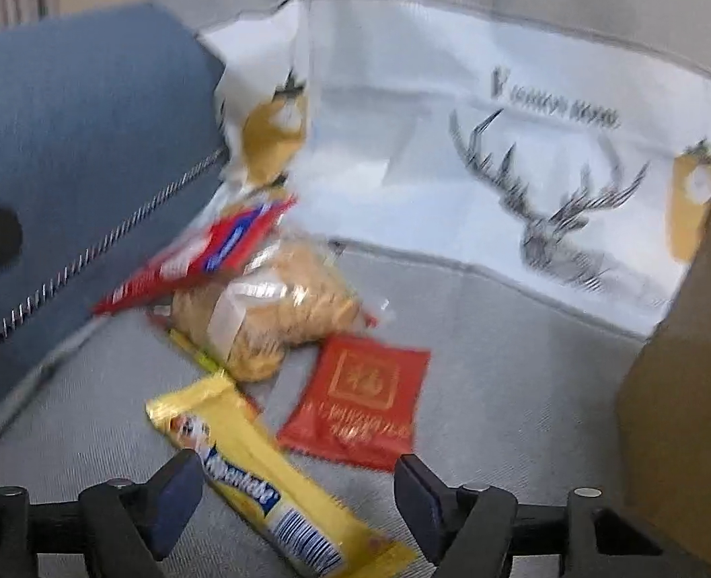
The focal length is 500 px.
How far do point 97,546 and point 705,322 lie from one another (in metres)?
0.214

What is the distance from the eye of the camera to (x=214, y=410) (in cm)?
19.5

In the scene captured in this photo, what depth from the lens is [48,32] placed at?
251 millimetres

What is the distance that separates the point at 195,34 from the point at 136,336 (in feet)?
0.789

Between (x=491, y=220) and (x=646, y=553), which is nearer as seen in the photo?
(x=646, y=553)

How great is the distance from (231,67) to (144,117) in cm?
8.4

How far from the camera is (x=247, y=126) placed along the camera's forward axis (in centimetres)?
40.1

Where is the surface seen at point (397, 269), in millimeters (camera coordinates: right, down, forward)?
(26, -12, 309)

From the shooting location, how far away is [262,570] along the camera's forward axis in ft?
0.502

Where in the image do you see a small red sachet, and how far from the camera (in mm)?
(361, 398), 214 mm

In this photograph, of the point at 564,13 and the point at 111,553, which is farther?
the point at 564,13

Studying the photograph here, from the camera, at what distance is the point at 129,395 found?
0.705 ft

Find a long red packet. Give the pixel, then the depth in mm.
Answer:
(203, 252), 229 mm

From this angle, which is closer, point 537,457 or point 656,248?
point 537,457

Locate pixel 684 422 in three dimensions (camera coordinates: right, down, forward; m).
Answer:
(0.134, 0.049, 0.165)

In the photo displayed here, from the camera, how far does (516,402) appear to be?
23.3 centimetres

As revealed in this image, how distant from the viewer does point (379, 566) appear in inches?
5.76

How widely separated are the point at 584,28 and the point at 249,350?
0.407 metres

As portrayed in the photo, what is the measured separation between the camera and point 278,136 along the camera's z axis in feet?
1.376

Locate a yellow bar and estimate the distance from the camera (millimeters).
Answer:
[263, 478], 166 millimeters
